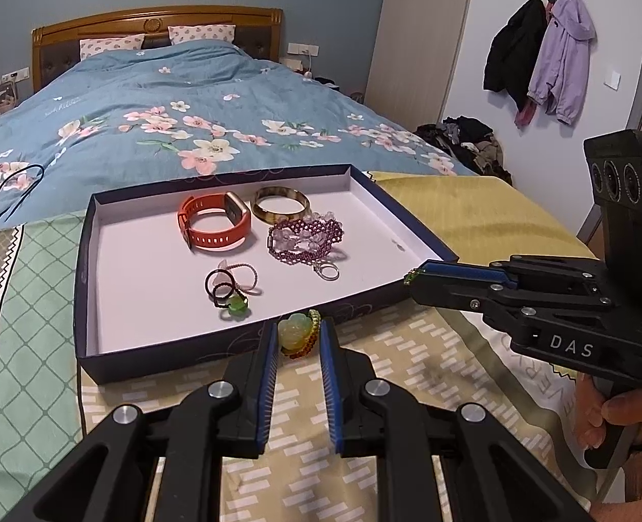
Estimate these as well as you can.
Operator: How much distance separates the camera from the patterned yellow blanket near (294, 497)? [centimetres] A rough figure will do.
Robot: Maybe 13 centimetres.
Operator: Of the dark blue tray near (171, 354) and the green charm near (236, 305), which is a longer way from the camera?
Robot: The green charm is the farther one.
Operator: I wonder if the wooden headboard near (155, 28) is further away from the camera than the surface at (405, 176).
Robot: yes
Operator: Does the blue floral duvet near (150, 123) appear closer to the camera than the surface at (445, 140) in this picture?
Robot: yes
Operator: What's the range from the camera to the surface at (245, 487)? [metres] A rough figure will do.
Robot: About 0.13 metres.
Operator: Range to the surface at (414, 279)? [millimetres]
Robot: That's 170 millimetres.
